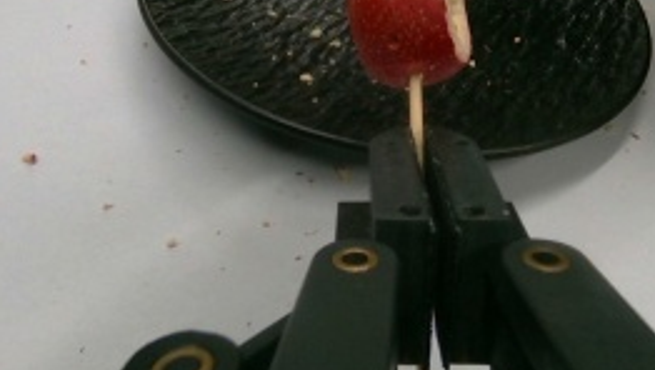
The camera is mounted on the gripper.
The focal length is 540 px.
1. Which has more distance from the camera: the plate at (x=531, y=3) or pixel (x=406, y=261)? Answer in a sentence.
The plate at (x=531, y=3) is further.
2. Give me the depth of pixel (x=506, y=53). Tell me briefly.
Maybe 8.3 in.
3. What's the depth to pixel (x=71, y=88)? Answer in a sentence.
The depth is 7.7 in.
4. Now find how far pixel (x=406, y=261) is from the plate at (x=531, y=3). Tell me briefly.
Roughly 7.7 in in a straight line.
